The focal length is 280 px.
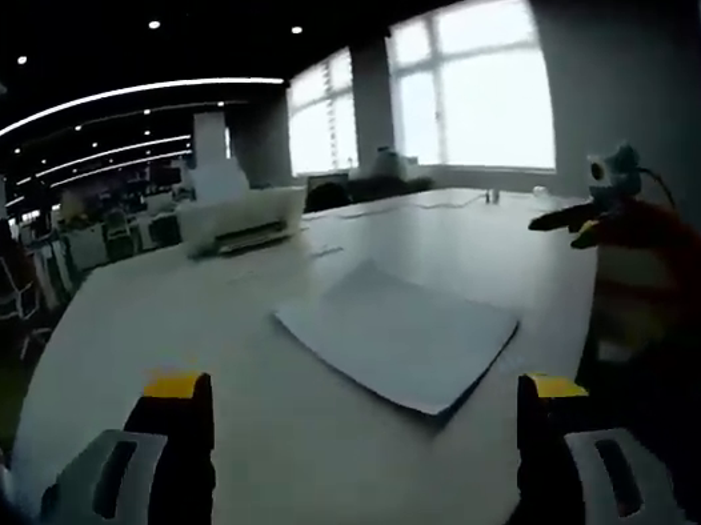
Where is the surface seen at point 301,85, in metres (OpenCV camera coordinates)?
(-0.833, -2.901, 3.950)

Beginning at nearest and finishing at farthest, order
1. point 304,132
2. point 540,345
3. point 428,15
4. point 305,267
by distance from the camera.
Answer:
1. point 540,345
2. point 305,267
3. point 428,15
4. point 304,132

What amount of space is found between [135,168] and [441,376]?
720.9cm

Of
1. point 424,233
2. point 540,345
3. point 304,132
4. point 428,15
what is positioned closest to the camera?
point 540,345

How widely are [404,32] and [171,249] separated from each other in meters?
3.212

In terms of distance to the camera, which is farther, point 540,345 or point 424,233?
point 424,233

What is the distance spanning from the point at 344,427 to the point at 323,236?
692 millimetres

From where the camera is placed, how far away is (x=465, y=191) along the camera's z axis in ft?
5.898

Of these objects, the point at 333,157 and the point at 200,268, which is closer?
the point at 200,268

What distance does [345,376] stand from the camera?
273 millimetres

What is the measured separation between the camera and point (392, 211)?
1183 millimetres

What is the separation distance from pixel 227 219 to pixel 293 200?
232 mm

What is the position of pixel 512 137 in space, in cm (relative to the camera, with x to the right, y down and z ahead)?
(141.4, -107.8, 199.1)

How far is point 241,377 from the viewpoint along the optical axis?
0.274 m

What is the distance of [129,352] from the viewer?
0.301 m

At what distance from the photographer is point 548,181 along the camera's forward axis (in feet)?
6.099

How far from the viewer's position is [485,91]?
6.584ft

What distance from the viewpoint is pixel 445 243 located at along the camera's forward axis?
0.678 m

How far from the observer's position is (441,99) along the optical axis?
93.59 inches

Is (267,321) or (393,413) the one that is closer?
(393,413)

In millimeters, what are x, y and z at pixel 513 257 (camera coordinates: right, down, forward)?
(351, -7, 534)

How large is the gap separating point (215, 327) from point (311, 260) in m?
0.309

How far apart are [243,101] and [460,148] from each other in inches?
183.26
